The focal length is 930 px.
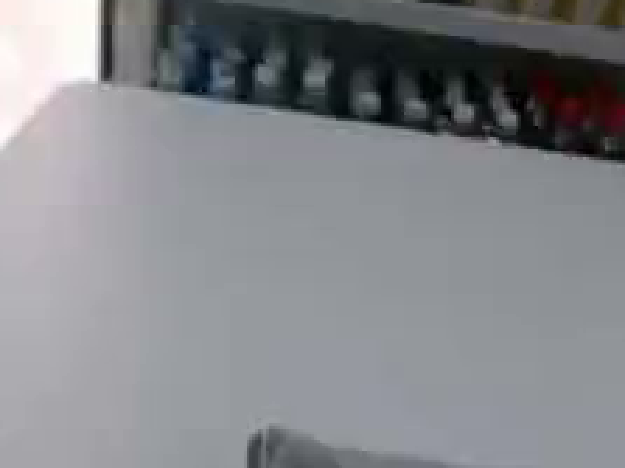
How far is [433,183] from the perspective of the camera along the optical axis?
0.57 meters

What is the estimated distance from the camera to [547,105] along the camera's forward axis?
56.75 inches

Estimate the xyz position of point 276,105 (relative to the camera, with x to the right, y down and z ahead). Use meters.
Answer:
(-0.053, -0.186, 1.385)

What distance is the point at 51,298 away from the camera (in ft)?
1.30

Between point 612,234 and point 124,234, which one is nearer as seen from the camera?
point 124,234

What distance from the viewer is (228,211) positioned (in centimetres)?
49.8

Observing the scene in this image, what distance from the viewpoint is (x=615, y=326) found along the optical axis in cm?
44.1

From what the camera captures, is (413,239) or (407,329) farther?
(413,239)

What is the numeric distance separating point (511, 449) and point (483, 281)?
135mm

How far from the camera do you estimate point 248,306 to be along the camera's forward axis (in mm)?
411

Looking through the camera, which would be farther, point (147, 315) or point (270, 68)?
point (270, 68)

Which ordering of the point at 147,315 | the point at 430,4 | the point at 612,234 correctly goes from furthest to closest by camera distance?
the point at 430,4 → the point at 612,234 → the point at 147,315

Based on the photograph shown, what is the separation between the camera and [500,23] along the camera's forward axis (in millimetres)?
1325

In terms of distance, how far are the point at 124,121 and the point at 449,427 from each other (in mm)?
331

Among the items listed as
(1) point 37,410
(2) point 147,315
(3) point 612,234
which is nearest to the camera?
(1) point 37,410

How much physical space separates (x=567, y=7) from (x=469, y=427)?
1.11m

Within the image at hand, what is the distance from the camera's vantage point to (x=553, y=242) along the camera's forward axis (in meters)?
0.52

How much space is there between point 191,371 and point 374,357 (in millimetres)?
79

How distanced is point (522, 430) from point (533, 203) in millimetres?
239

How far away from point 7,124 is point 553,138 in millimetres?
1211

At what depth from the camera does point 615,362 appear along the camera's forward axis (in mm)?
411

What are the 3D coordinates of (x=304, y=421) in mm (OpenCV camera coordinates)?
(-3, 71, 342)

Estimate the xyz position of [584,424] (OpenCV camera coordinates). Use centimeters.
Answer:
(10.9, 7.7, 36.5)
